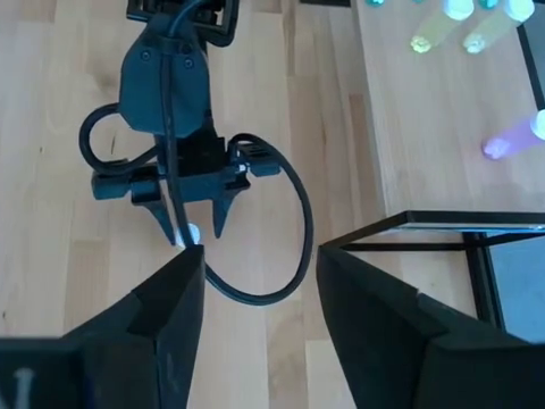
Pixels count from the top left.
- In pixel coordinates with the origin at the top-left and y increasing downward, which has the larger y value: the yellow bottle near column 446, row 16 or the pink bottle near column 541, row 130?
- The pink bottle.
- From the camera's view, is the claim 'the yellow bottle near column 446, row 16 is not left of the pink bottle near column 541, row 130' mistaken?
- Yes.
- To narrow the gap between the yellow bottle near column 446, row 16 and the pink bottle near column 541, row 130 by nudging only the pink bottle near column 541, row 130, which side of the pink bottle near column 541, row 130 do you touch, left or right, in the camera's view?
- Right.
